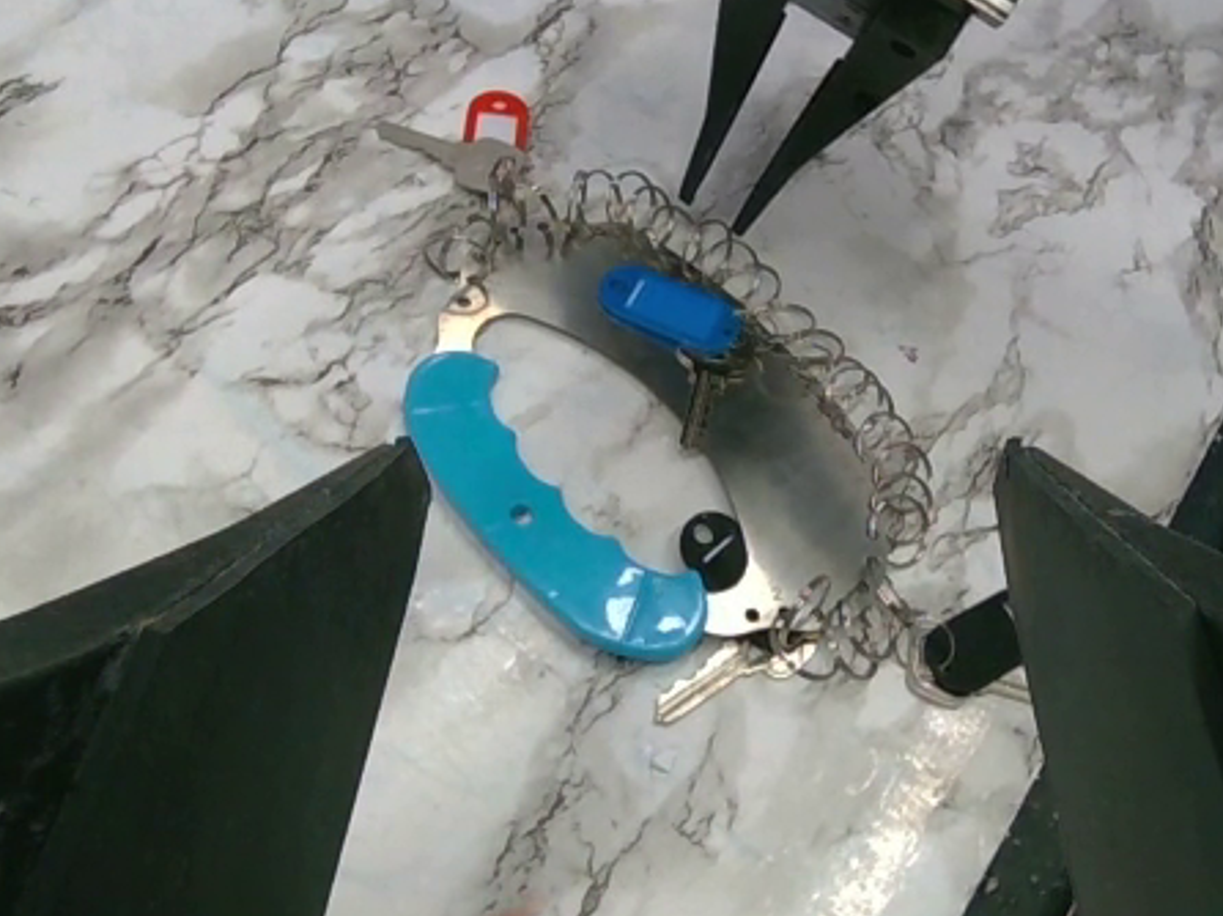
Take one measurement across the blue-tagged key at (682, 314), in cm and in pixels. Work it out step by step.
Physical span ≈ 4.9 cm
Opposite edges: (603, 279), (736, 339)
Span in pixels = √((736 - 603)² + (339 - 279)²) = 146 px
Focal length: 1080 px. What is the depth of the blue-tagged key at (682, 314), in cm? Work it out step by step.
Depth = focal length × physical span / span in pixels = 1080 × 4.9 / 146 = 36.2 cm
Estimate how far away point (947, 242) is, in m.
0.427
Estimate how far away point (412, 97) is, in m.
0.390
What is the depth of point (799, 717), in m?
0.299
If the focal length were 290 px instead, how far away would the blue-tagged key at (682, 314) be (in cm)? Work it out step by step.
Depth = focal length × physical span / span in pixels = 290 × 4.9 / 146 = 9.7 cm
